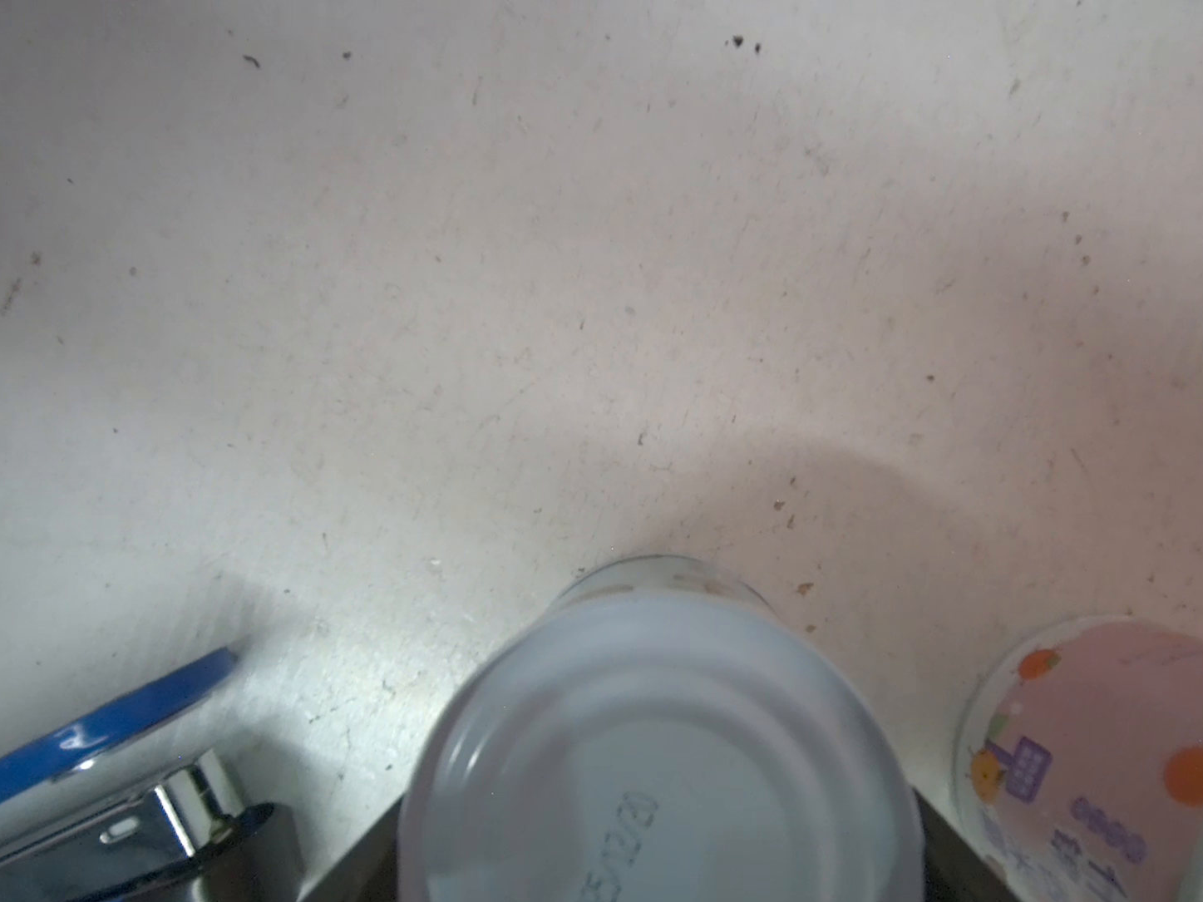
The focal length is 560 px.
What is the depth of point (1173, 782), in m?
0.088
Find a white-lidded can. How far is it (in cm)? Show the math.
Location: (662, 795)
Opposite edges: (413, 776), (903, 776)
Size in pixels = 903 - 413 = 490 px
Physical size ≈ 6.9 cm
Depth = focal length * physical size / size in pixels = 560 * 6.9 / 490 = 7.9 cm
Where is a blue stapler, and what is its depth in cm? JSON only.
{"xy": [65, 821], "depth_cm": 12.2}
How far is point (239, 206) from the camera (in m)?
0.143
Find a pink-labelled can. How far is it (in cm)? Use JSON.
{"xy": [1102, 778], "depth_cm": 9.9}
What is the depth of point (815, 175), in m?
0.141
